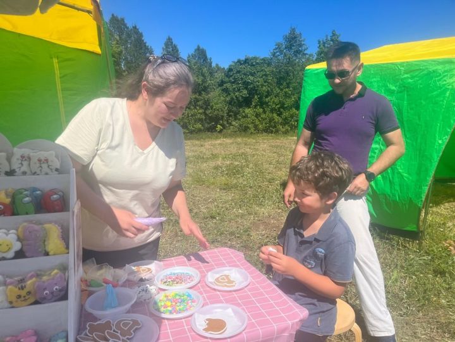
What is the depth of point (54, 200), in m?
1.146
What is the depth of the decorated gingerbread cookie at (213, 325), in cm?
121.3
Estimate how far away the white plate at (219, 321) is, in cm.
126.1
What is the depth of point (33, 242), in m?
1.081
